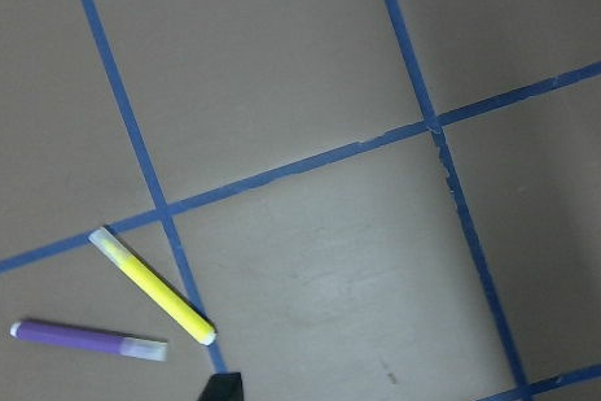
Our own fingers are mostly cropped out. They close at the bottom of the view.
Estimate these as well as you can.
does the yellow pen at x=194, y=323 fall within 30 in of gripper tips
(yes/no) yes
